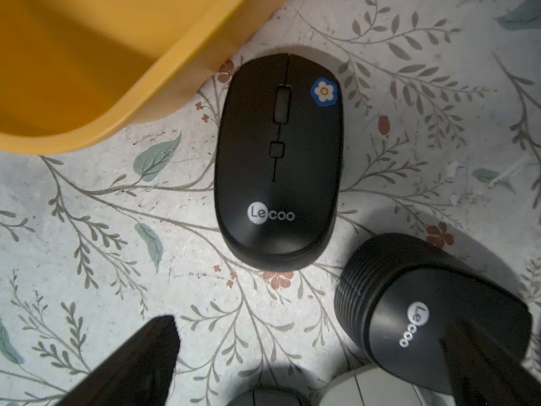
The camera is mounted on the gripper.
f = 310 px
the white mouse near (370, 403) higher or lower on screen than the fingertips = Lower
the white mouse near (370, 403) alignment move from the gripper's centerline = Right: 1 inch / down: 3 inches
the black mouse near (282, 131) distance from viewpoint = 5 inches
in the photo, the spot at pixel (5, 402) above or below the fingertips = Below
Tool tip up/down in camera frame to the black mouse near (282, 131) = Up
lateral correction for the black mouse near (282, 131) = Left
